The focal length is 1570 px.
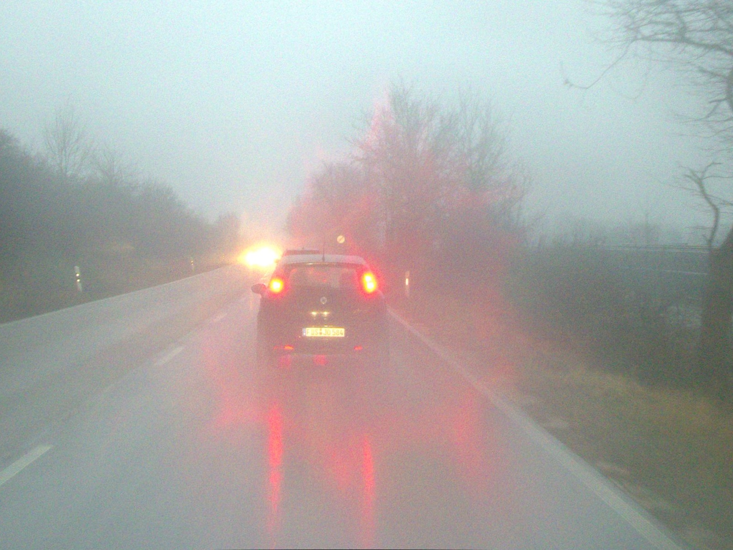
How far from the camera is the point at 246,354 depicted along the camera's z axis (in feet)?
60.0

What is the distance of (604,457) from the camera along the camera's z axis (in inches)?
463

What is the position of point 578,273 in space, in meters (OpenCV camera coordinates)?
(5.13, -0.04, 38.07)

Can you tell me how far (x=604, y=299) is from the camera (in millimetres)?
33964

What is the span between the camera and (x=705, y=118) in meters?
26.4

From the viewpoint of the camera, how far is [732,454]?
11.3 meters

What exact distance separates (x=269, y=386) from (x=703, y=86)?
11045 millimetres

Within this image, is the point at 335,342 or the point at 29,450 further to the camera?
the point at 335,342

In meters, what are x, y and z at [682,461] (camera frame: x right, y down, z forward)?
(2.26, 1.33, 11.29)

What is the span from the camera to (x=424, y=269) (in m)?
46.0

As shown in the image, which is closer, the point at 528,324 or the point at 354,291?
the point at 354,291

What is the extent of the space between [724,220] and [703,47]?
519cm

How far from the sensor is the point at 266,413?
60.4ft

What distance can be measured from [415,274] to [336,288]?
2734 cm

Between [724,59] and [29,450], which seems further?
[724,59]

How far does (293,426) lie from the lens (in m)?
18.5

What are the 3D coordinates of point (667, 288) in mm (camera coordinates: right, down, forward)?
(6264, 283, 32806)

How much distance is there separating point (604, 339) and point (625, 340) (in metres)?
0.48

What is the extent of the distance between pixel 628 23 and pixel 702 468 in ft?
48.8

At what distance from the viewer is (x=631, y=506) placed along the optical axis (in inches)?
375

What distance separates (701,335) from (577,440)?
1571 centimetres

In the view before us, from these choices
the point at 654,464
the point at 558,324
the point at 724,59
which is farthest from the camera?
the point at 558,324

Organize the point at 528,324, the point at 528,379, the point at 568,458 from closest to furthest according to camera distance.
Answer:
the point at 568,458
the point at 528,379
the point at 528,324
